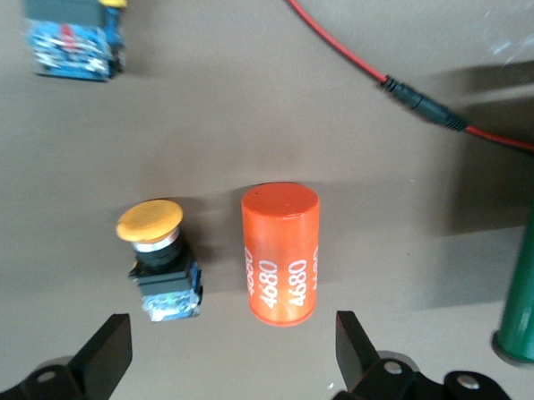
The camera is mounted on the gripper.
1. Which direction in the camera image, left or right, would you advise sending the gripper so it ends up farther from the yellow-capped button located at (160, 260)?
A. left
B. right
B.
2. If the wrist camera were rolled a full turn about its viewing axis before the shot, which side of the yellow-capped button located at (160, 260) would the orange cylinder located at (280, 252) appear on, right or left?
A. left
B. right
B.
